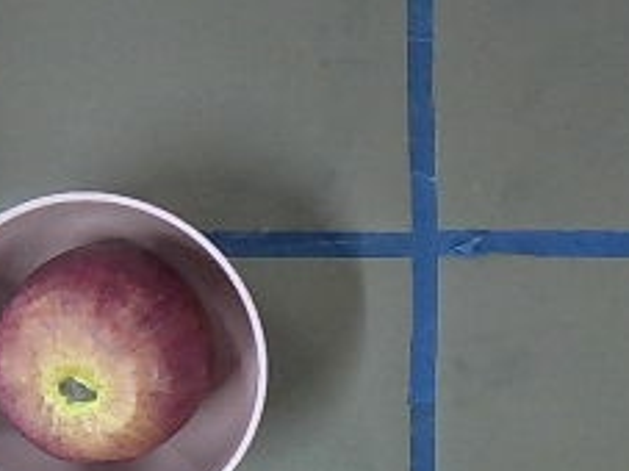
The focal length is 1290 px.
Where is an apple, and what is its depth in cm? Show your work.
Pixel: (98, 347)
Edge pixels: (22, 432), (179, 276)
Span in pixels = √((179 - 22)² + (432 - 276)²) = 221 px
True span ≈ 7.7 cm
Depth = focal length × true span / span in pixels = 1290 × 7.7 / 221 = 44.9 cm
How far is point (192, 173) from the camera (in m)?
0.494
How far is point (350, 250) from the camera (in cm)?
49.8
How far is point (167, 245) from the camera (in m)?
0.476
